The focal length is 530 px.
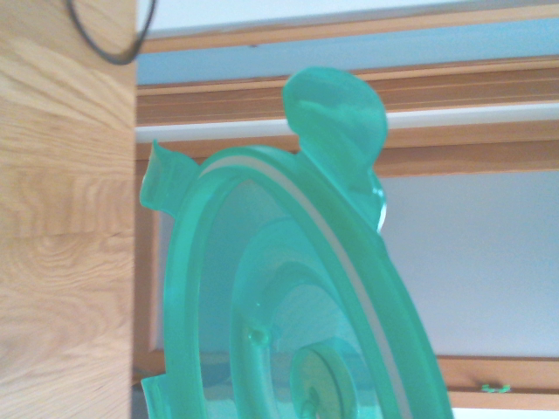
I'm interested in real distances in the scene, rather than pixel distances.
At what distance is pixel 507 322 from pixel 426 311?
13.00 inches

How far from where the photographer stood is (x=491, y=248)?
2.195 meters

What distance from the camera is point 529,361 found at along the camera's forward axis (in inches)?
87.46

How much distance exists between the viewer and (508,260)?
2193 mm

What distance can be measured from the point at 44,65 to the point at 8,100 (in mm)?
55

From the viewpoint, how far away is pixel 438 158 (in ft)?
6.985

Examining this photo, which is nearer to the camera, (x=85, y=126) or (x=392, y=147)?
(x=85, y=126)

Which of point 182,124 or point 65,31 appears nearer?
point 65,31

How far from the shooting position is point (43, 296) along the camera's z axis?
1.457ft

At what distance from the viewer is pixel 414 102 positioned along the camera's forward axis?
1822 mm

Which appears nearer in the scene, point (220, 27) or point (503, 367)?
point (220, 27)

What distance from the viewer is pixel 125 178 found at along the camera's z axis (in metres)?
0.567

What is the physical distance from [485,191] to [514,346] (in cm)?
67.4

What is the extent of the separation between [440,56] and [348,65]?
0.287 meters

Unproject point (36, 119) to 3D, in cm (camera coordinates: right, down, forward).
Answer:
(-19.5, -6.8, 42.6)

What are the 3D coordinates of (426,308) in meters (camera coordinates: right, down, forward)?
(0.624, 0.444, 2.278)

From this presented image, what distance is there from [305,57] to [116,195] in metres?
1.233

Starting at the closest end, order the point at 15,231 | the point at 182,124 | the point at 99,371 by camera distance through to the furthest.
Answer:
the point at 15,231
the point at 99,371
the point at 182,124

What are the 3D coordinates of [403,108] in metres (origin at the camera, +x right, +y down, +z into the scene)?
(0.425, -0.333, 1.834)

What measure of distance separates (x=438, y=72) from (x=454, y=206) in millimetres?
652

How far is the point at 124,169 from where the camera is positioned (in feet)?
1.852

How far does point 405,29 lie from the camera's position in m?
0.910

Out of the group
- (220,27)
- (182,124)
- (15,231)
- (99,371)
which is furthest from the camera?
(182,124)
